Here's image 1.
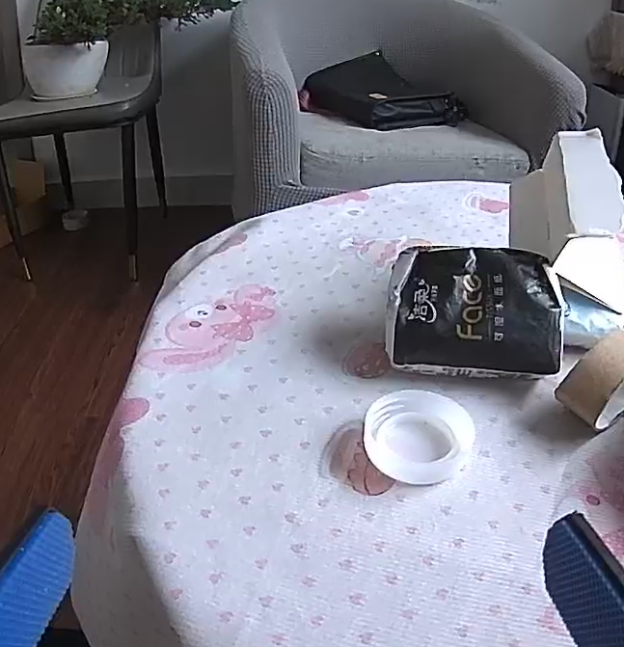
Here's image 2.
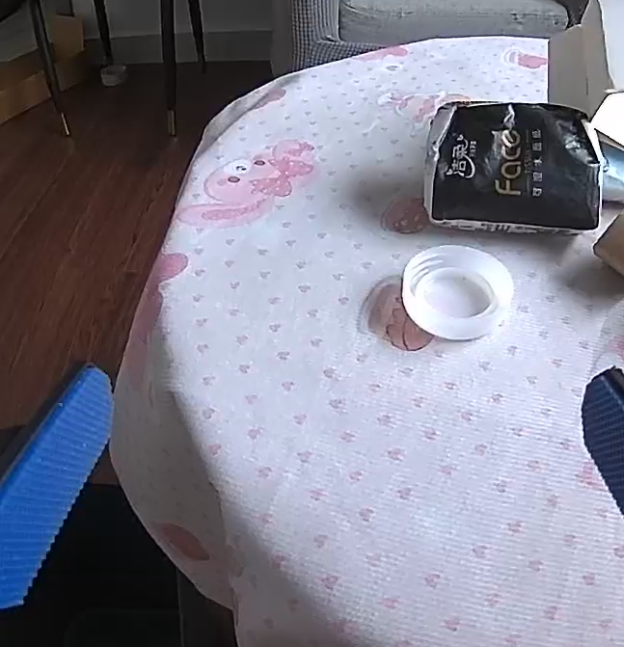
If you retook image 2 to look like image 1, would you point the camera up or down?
Up.
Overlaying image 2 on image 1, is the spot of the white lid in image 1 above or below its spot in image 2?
Below.
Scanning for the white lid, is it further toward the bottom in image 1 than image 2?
Yes.
